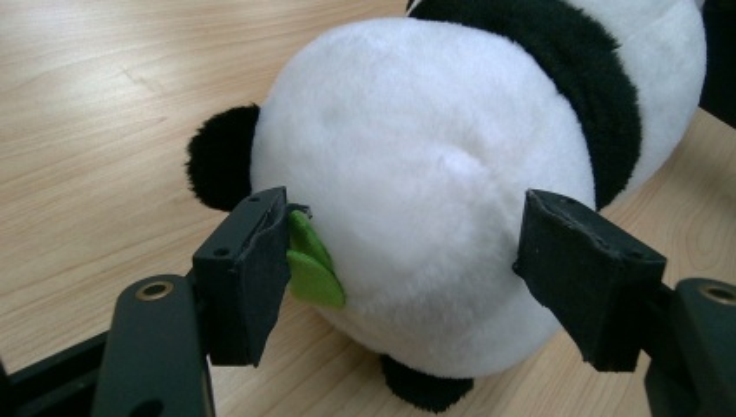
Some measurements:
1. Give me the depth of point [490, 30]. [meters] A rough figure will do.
around 0.14 m
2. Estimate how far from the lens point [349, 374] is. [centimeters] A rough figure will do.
around 16 cm
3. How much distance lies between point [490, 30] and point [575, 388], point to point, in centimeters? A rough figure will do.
around 17 cm
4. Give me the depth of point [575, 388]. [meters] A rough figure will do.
around 0.18 m
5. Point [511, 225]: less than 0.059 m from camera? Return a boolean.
false
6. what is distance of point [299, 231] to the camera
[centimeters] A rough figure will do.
around 11 cm
